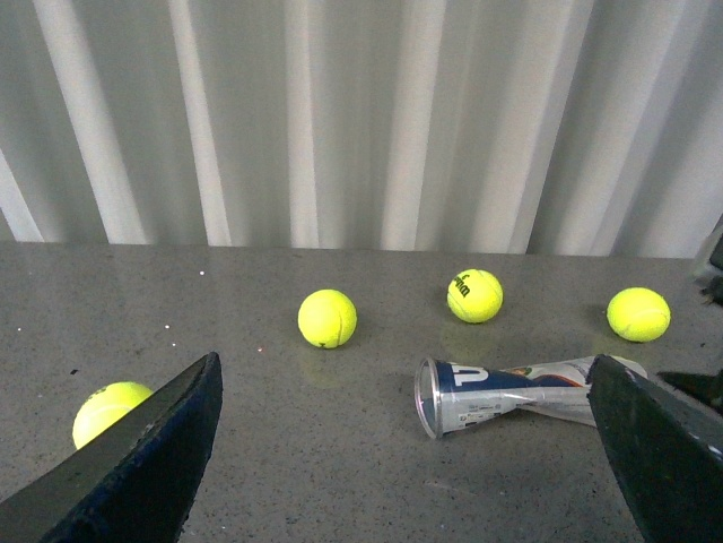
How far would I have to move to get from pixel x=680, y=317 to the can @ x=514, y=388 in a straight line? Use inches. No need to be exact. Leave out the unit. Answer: 16
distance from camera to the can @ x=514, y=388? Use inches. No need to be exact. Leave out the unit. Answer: 15
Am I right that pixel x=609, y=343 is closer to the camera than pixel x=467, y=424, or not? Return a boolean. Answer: false
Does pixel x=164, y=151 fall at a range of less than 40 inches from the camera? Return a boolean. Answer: true
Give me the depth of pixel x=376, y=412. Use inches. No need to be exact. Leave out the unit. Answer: 18
